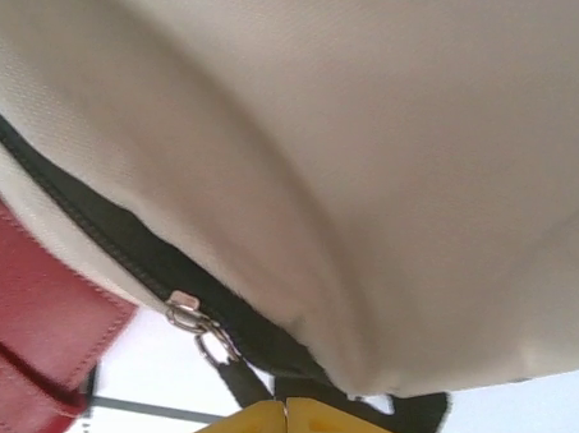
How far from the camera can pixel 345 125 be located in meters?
0.173

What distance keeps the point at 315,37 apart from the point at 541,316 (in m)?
0.121

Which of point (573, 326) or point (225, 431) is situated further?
point (573, 326)

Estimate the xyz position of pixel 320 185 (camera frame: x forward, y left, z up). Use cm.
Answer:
(17.3, -1.0, 1.0)

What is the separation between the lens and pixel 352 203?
6.82 inches

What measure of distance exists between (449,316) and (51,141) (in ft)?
0.454

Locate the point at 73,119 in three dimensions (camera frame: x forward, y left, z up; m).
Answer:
(0.146, 0.063, 0.028)

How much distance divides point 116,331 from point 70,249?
0.118 ft

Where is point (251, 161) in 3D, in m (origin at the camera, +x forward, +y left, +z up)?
(0.170, 0.013, 0.018)

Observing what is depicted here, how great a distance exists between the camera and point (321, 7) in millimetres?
166

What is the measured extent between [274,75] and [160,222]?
2.49 inches

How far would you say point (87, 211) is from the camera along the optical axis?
0.468ft

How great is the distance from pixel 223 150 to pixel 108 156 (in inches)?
1.50

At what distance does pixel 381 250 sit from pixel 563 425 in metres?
0.096

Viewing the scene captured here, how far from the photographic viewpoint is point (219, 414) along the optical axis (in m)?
0.182

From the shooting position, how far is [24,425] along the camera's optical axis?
0.562 feet

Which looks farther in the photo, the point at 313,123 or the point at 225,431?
the point at 313,123

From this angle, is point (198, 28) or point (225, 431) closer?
point (225, 431)

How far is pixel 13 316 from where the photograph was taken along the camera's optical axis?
0.169 meters

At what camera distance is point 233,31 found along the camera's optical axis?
167 mm

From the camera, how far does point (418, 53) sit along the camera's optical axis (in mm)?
170
